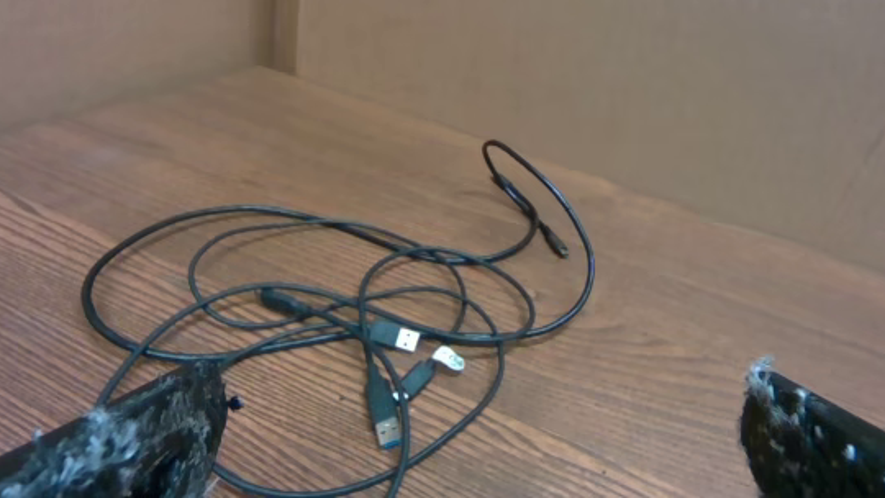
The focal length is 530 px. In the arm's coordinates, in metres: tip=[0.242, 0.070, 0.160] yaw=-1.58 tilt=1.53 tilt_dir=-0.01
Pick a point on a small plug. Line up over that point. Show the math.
Small plug: pixel (389, 335)
Going straight down, the gripper lands: below the image
Error right in the image ≈ -0.030 m
Error up in the image ≈ 0.185 m
Image right, in the arm's axes = (cos(yaw), sin(yaw)) = (cos(-1.58), sin(-1.58)) = (-0.009, -1.000)
Image up, in the arm's axes = (-sin(yaw), cos(yaw)) = (1.000, -0.009)
Move = error right × image right + error up × image up = -0.030 × (-0.009, -1.000) + 0.185 × (1.000, -0.009) = (0.185, 0.028) m
Goal = tip + move = (0.242, 0.070) + (0.185, 0.028) = (0.427, 0.098) m
Length of the move = √(0.185² + 0.028²) = 0.187 m
Lined up already (within 0.02 m)? 0.187 ≥ 0.02, so no
